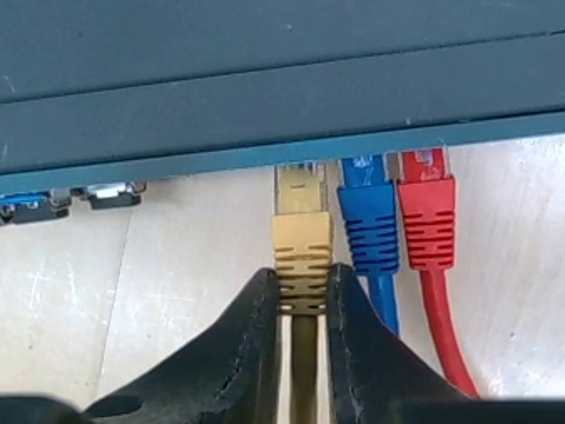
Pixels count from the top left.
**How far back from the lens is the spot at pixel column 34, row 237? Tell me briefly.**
About 0.204 m from the camera.

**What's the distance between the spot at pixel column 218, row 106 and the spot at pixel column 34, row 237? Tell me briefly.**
About 0.088 m, straight-line.

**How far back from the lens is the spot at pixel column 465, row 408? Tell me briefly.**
Around 0.033 m.

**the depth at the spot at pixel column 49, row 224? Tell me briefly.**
Roughly 0.203 m from the viewpoint.

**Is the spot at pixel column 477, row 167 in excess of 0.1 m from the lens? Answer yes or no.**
yes

